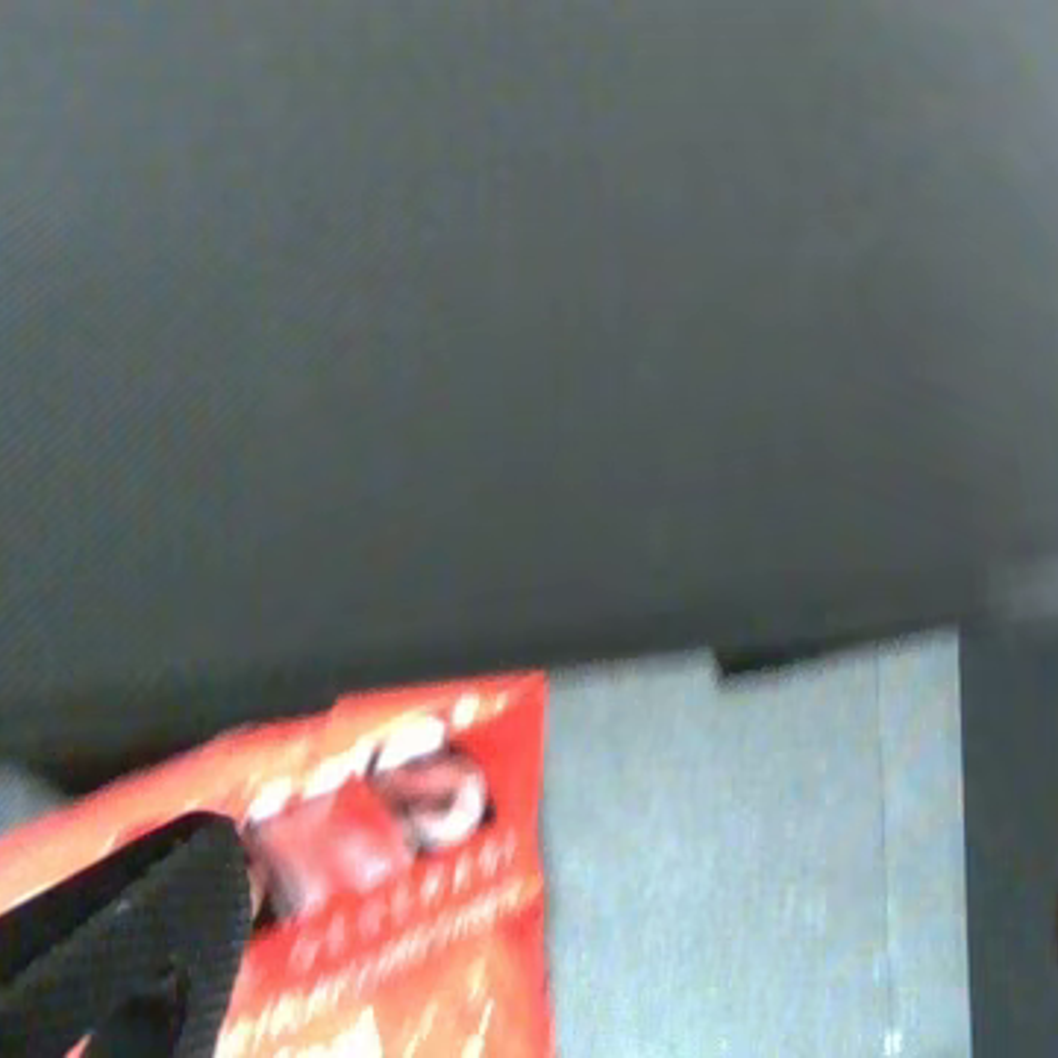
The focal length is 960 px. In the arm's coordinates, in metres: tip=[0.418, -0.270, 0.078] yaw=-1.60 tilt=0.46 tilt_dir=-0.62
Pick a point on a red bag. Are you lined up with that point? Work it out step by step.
Red bag: at (380, 794)
Where the gripper would land: (536, 709)
Error right in the image ≈ -0.025 m
Error up in the image ≈ -0.009 m
Image right, in the arm's axes = (cos(yaw), sin(yaw)) = (cos(-1.60), sin(-1.60)) = (-0.029, -1.000)
Image up, in the arm's axes = (-sin(yaw), cos(yaw)) = (1.000, -0.029)
Move = error right × image right + error up × image up = -0.025 × (-0.029, -1.000) + (-0.009) × (1.000, -0.029) = (-0.008, 0.025) m
Target = tip + move = (0.418, -0.270) + (-0.008, 0.025) = (0.410, -0.245) m
Length of the move = √((-0.008)² + 0.025²) = 0.026 m
Lined up (within 0.02 m)? 0.026 ≥ 0.02, so no
